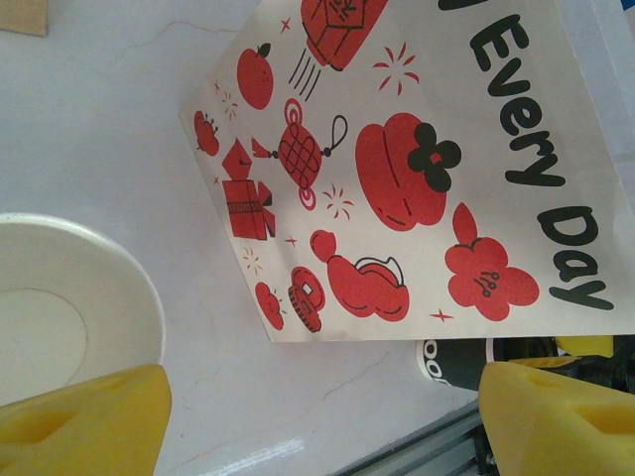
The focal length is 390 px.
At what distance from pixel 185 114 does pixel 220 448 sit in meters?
0.264

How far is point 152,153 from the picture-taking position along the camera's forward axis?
30.4 cm

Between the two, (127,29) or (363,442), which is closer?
(127,29)

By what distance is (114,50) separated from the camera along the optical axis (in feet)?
0.992

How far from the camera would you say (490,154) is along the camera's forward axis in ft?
0.495

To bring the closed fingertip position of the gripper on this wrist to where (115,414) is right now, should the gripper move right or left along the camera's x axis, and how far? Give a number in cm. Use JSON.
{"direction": "left", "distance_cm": 3.9}

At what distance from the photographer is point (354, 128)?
0.193m

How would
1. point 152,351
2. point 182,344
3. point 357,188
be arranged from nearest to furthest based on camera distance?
point 152,351, point 357,188, point 182,344

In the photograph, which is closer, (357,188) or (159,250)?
(357,188)

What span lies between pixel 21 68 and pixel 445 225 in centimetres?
29.3

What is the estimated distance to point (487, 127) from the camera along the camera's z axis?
0.148 meters

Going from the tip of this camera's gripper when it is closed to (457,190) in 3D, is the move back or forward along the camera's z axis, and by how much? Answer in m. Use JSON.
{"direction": "forward", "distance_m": 0.072}

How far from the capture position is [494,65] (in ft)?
0.457

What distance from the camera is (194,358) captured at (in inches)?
11.41

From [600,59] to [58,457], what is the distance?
0.170 metres

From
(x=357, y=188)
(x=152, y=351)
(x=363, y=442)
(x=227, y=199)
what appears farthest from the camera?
(x=363, y=442)

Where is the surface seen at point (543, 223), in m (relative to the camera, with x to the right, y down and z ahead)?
(0.085, -0.005, 0.146)

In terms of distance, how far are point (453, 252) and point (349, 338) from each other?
0.107 meters

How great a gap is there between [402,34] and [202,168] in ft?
0.687

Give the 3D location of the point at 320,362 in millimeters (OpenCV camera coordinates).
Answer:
(3, 114, 355)

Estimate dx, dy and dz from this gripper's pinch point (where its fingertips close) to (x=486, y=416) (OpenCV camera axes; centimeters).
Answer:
(3.8, 0.7, -0.2)

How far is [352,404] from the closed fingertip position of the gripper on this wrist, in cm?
30.1

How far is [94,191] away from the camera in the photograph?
273 mm

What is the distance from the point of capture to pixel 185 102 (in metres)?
0.329

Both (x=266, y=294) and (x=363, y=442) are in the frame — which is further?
(x=363, y=442)

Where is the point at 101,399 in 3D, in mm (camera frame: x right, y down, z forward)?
(-41, 31, 73)

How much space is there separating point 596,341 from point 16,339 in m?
0.445
